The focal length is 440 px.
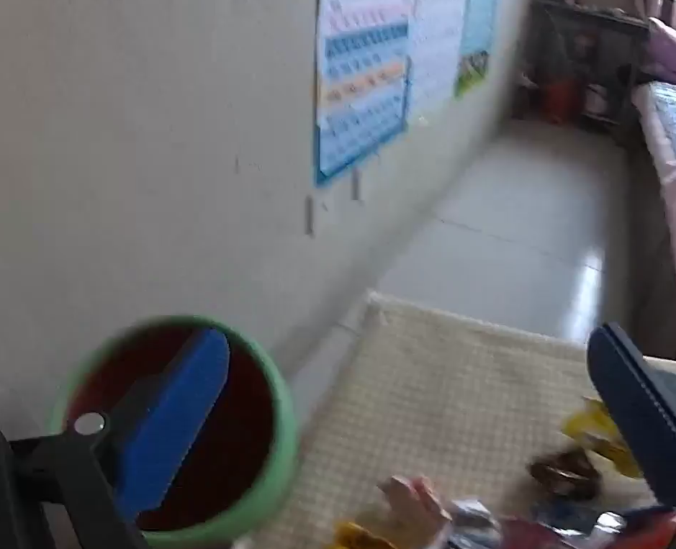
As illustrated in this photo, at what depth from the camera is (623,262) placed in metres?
1.25

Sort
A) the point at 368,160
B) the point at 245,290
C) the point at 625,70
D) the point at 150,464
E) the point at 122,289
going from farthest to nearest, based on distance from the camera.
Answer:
the point at 625,70 > the point at 368,160 > the point at 245,290 > the point at 122,289 > the point at 150,464

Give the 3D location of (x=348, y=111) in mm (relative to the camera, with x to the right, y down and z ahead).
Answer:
(17, -322, 841)

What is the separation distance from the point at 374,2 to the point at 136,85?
1.769 feet

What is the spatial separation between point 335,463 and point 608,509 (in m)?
0.24

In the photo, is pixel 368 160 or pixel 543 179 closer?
pixel 368 160

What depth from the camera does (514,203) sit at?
152.5cm

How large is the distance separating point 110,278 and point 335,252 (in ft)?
1.97

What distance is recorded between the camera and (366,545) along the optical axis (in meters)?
0.28

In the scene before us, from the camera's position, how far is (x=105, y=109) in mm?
402

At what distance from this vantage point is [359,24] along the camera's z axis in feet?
2.40

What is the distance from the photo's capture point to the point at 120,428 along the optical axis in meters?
0.08

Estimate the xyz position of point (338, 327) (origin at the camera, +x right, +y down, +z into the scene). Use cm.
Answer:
(-0.2, 12.9, 107.6)

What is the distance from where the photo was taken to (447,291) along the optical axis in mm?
1176

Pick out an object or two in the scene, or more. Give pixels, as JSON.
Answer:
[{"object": "bin", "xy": [235, 429]}]

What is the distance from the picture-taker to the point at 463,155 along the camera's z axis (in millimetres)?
1677

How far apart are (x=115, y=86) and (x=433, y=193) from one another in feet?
4.10

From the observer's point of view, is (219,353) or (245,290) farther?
(245,290)
